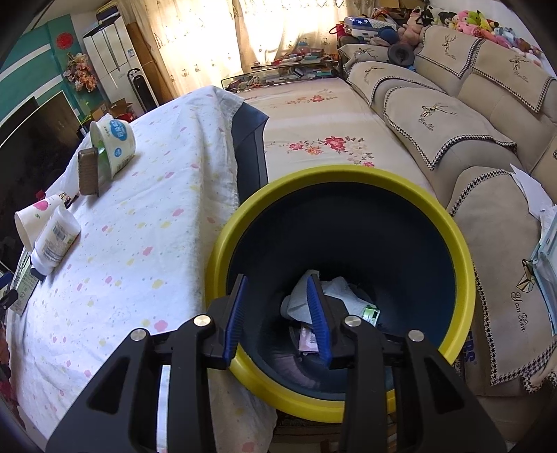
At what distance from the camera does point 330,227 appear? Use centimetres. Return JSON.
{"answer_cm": 25.0}
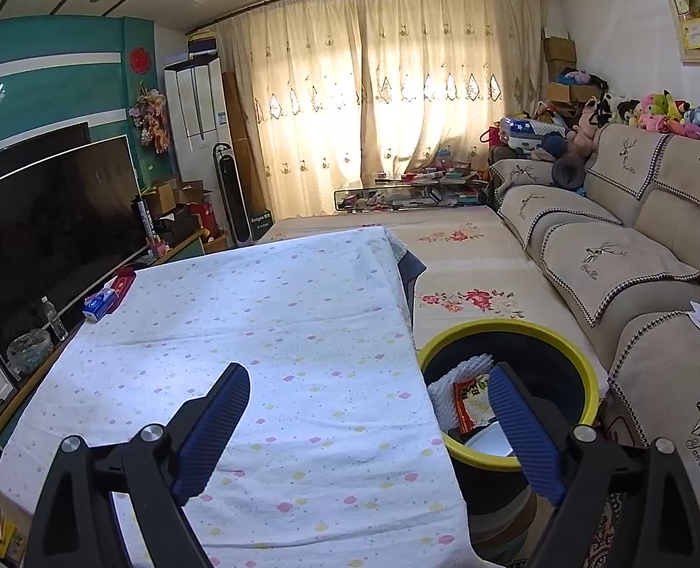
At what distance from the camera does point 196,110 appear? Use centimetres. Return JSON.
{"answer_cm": 221.4}
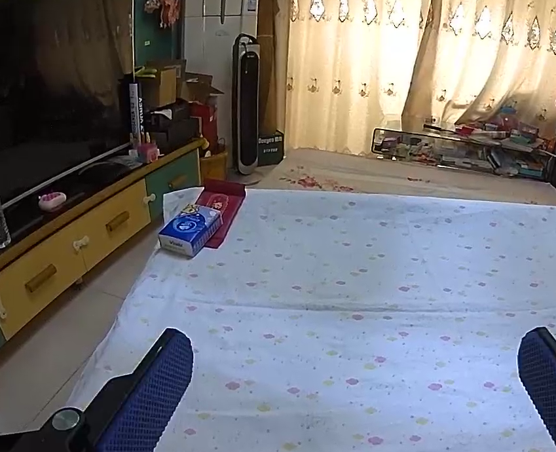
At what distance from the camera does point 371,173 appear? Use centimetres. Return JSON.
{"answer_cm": 234.0}
